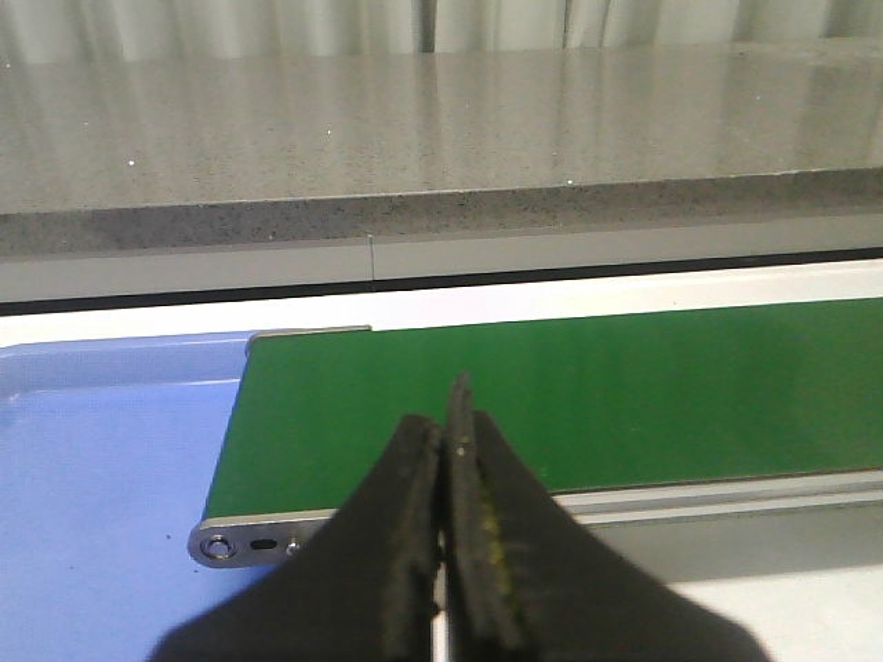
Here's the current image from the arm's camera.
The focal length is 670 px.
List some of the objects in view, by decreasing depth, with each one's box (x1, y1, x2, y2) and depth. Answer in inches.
- blue panel: [0, 334, 265, 662], 17.4 in
- green panel with metal frame: [190, 298, 883, 567], 14.3 in

